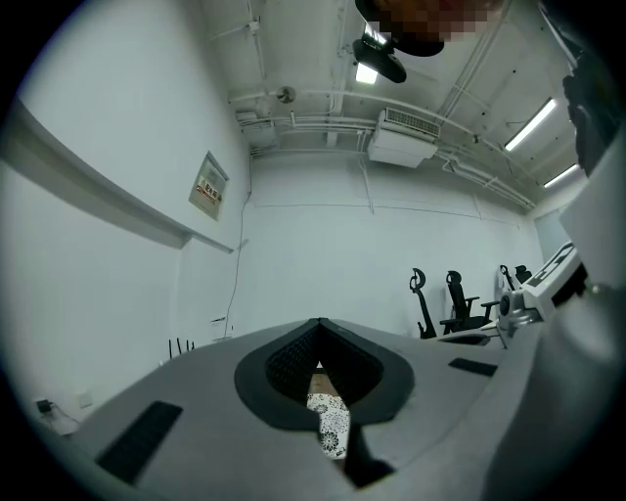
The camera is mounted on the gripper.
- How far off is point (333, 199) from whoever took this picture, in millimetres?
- 1874 mm.
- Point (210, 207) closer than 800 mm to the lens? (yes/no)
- No.
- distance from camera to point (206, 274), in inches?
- 45.3 in.
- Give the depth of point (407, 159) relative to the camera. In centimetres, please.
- 173.9 cm.
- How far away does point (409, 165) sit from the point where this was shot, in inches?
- 73.1 in.
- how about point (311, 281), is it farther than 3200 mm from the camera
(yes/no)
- No.
